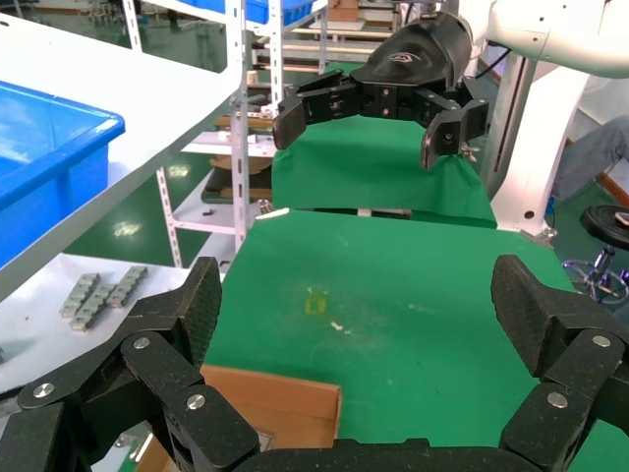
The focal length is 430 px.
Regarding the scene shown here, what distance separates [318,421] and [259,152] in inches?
43.37

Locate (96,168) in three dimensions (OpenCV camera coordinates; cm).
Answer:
(-19.0, -5.9, 37.8)

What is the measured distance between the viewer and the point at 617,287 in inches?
81.62

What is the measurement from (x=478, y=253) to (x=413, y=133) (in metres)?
0.70

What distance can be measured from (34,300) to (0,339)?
9.9 centimetres

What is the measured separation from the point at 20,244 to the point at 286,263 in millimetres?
532

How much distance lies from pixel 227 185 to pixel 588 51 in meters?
1.58

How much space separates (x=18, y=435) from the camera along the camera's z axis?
0.269ft

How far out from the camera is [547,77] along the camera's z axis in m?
1.66

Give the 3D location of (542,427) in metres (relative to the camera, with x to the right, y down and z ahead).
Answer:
(0.043, 0.036, 0.079)

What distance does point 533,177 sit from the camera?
6.199 ft

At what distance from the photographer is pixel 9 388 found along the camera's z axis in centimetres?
66.6

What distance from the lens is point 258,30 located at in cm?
132.6

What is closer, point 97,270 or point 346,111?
point 346,111

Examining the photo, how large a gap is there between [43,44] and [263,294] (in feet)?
1.75

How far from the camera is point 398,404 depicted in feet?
1.86

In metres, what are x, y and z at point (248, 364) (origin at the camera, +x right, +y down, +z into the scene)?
(-0.094, 0.183, 0.611)

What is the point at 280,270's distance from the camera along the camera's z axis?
79.5cm

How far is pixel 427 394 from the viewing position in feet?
1.91

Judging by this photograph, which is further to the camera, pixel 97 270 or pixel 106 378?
pixel 97 270

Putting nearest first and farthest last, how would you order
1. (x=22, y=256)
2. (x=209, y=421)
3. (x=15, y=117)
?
(x=209, y=421), (x=22, y=256), (x=15, y=117)

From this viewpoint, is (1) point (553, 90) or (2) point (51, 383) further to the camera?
(1) point (553, 90)

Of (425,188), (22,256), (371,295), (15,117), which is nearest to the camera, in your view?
(22,256)
